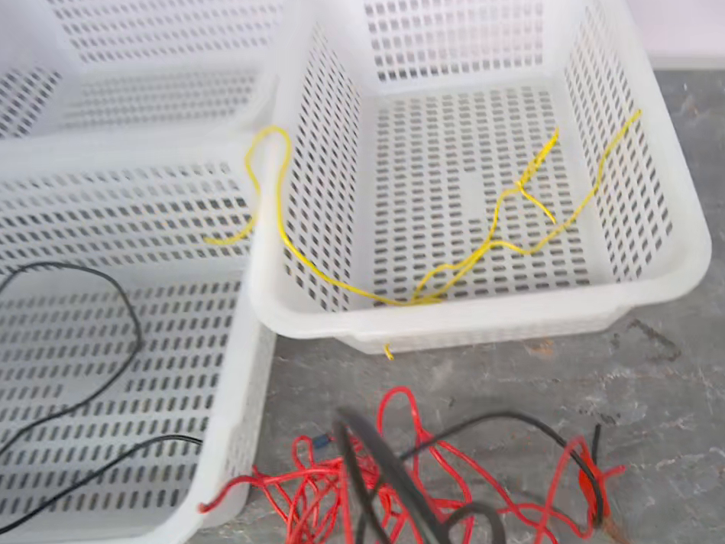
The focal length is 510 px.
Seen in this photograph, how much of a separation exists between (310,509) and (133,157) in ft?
0.868

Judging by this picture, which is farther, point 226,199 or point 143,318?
point 143,318

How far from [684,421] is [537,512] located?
0.115m

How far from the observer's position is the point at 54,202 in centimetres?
46.0

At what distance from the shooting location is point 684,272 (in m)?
0.249

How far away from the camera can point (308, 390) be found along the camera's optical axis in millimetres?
394

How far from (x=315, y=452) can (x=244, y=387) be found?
0.334ft

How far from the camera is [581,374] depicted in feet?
1.109

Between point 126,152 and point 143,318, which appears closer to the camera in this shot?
point 126,152

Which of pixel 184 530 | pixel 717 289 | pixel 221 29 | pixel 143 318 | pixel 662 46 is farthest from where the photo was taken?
pixel 221 29

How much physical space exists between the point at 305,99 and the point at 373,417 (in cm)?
22.8

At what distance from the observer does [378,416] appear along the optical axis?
0.363 metres

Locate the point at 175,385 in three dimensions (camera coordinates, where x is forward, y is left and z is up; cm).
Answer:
(42.4, 13.4, -8.2)

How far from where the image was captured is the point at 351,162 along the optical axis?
47.0 centimetres

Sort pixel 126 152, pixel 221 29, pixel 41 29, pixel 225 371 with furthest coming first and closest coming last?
pixel 41 29 → pixel 221 29 → pixel 126 152 → pixel 225 371

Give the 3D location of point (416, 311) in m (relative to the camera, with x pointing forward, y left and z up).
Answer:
(0.278, -0.031, -0.020)

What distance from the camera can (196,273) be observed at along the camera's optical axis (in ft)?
1.564

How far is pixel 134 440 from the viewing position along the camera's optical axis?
15.98 inches

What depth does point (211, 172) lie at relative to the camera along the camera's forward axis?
0.417 m

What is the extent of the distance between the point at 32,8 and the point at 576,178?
23.27 inches

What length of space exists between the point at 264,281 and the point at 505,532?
0.203m

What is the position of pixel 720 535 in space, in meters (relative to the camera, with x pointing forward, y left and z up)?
(0.259, -0.213, -0.148)

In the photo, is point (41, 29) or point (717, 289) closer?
point (717, 289)
